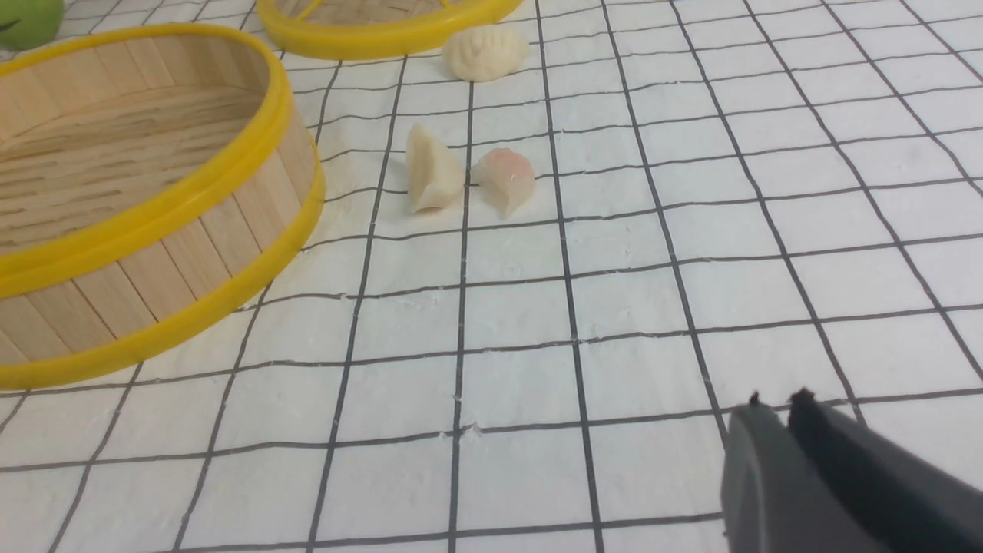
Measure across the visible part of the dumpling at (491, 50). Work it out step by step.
Real span ≈ 6.0 cm
Opposite edges: (448, 65), (526, 39)
Span in pixels = sqrt((526 - 448)^2 + (65 - 39)^2) = 82 px
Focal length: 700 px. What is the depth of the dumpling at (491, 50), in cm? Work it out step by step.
Distance = focal length * real span / span in pixels = 700 * 6.0 / 82 = 51.2 cm
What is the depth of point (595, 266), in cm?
32.3
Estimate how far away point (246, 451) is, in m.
0.273
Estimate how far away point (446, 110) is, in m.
0.441
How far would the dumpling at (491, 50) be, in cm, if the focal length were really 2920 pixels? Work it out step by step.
Distance = focal length * real span / span in pixels = 2920 * 6.0 / 82 = 213.7 cm
